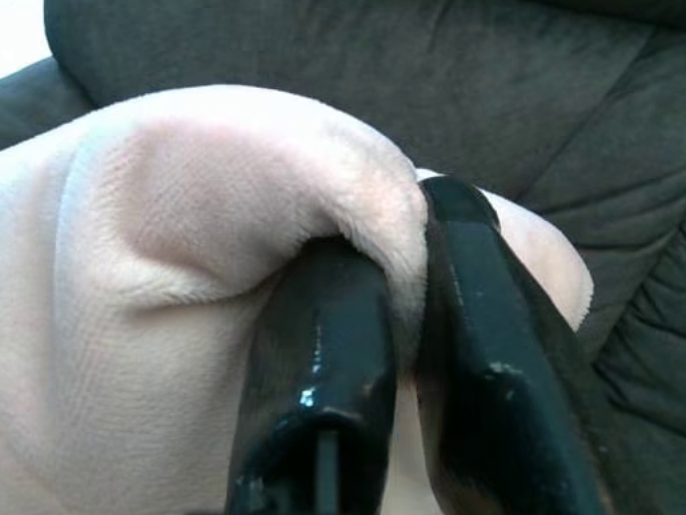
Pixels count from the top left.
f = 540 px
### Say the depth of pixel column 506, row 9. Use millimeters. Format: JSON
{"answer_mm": 438}

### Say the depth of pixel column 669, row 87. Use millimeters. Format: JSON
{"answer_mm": 435}

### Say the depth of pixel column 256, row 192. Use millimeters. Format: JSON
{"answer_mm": 66}

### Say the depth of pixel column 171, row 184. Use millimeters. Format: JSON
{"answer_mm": 68}

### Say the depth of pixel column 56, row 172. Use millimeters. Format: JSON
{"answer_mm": 78}

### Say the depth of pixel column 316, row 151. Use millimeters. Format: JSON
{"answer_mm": 66}

